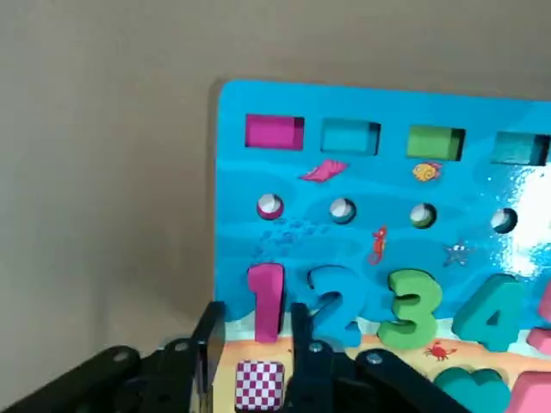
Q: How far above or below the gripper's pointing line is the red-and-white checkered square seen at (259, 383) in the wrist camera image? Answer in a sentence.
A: To line the gripper up with the red-and-white checkered square seen at (259, 383) in its own frame, it must move 3.9 centimetres down.
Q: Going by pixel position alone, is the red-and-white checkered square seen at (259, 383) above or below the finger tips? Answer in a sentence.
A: In the image, the red-and-white checkered square seen at (259, 383) is below the finger tips.
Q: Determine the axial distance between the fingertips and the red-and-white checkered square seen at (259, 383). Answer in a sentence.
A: The along-axis distance from the fingertips to the red-and-white checkered square seen at (259, 383) works out to 0.9 centimetres.
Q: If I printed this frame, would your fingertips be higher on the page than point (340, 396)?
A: Yes.
